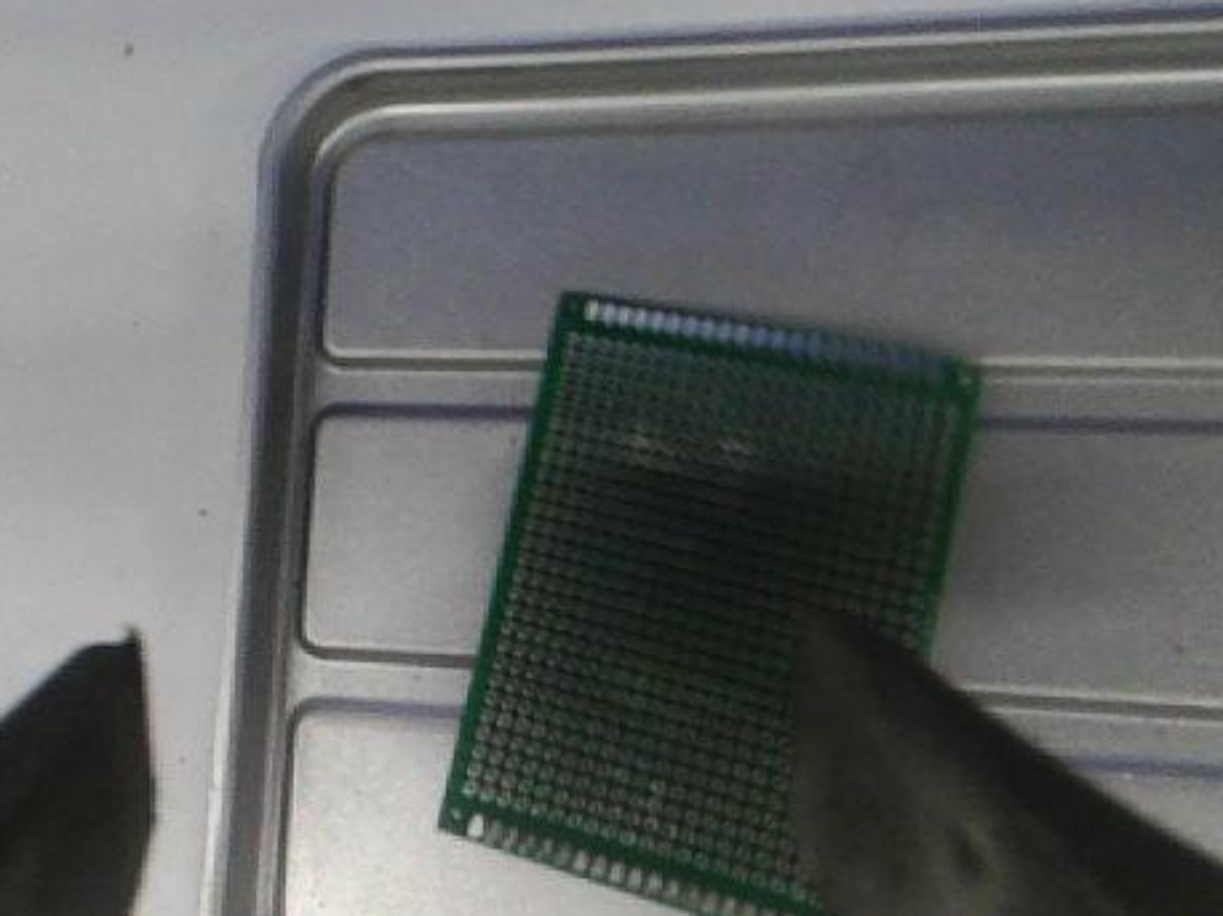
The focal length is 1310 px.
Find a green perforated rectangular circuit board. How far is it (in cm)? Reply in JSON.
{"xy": [722, 599], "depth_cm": 18.9}
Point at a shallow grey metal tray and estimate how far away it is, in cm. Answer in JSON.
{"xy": [300, 559], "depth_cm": 20.5}
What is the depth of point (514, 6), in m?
0.216
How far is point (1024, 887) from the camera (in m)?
0.075
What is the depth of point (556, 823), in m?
0.189
